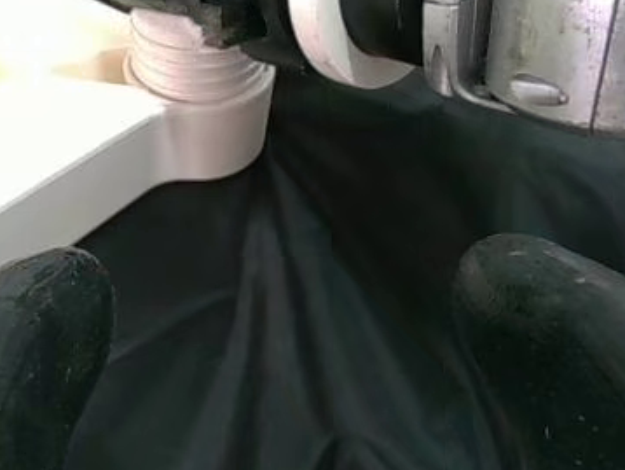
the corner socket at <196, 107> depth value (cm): 22
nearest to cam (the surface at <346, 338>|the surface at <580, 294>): surface at <580, 294>
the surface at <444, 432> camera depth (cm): 19
